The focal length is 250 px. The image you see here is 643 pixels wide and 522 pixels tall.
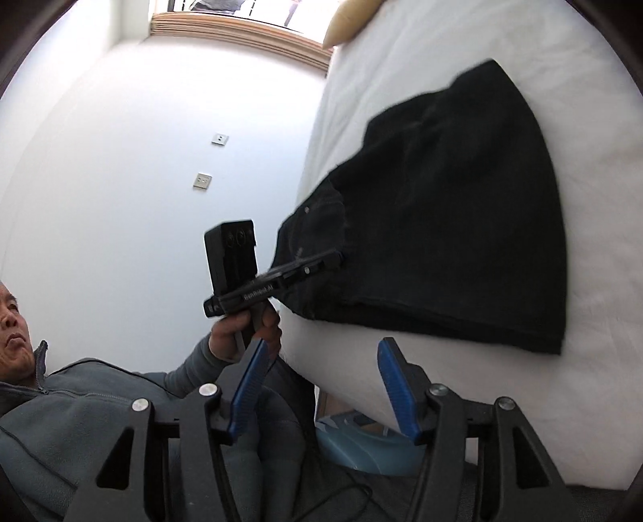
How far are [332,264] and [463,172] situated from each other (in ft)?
0.529

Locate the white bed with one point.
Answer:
[542, 60]

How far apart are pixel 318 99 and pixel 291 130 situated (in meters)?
0.495

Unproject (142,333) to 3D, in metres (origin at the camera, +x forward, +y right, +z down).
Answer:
(0.992, -0.915, 0.279)

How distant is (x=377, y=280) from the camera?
0.213m

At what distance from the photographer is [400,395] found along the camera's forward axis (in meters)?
0.080

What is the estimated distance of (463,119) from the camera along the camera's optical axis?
0.140 metres

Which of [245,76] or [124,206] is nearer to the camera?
[124,206]

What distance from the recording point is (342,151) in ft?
1.361

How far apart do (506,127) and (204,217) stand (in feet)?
4.358

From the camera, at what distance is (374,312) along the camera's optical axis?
0.715 feet

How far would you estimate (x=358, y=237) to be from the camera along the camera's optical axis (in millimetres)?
256

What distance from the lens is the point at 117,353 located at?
913 mm

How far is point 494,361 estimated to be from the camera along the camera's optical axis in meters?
0.116

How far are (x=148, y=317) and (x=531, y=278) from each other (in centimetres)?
136.7

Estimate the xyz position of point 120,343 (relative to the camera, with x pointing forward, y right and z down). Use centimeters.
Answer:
(93.0, -104.4, 33.4)

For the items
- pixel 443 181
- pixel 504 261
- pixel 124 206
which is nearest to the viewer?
pixel 504 261

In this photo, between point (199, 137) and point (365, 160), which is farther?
point (199, 137)
